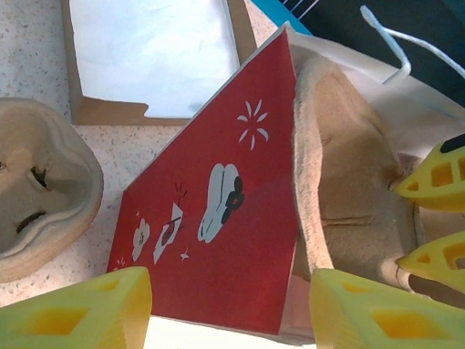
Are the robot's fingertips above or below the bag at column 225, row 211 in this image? Below.
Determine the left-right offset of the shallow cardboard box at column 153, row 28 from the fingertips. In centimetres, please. 9.1 cm left.
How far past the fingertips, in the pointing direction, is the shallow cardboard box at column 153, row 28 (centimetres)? 36.2 cm.
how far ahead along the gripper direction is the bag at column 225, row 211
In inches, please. 2.0 in.
